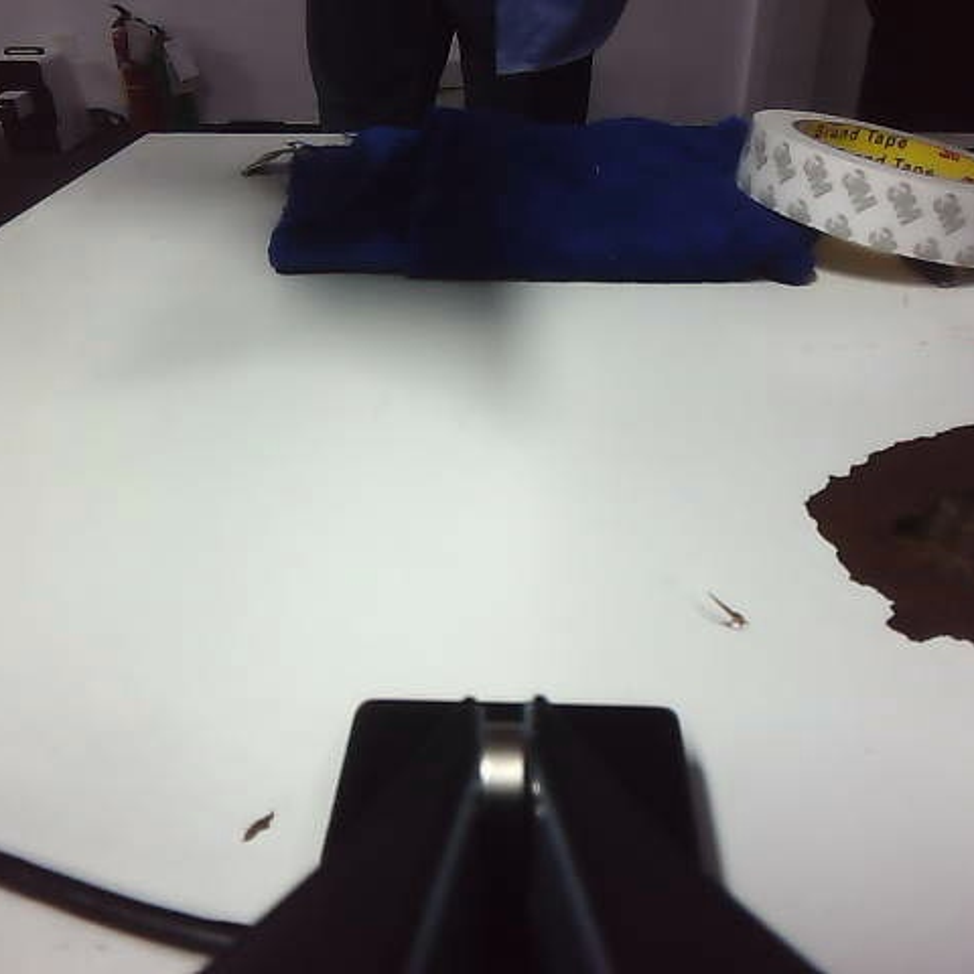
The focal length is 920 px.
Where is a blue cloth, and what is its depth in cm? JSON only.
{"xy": [481, 197], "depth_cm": 36.5}
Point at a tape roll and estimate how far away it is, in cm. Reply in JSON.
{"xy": [887, 191], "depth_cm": 32.6}
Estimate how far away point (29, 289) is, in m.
0.36
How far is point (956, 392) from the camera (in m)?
0.28
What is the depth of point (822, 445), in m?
0.26
